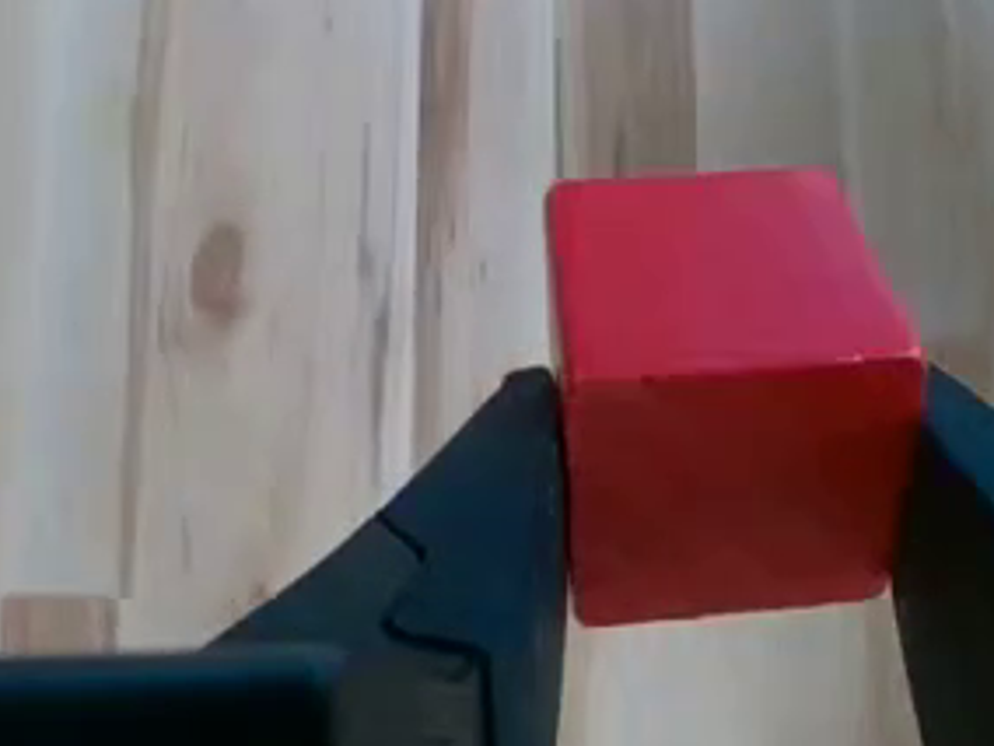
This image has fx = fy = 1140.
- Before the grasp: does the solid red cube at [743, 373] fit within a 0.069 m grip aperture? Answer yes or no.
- Yes
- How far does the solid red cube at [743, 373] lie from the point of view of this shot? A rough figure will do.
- 9 cm
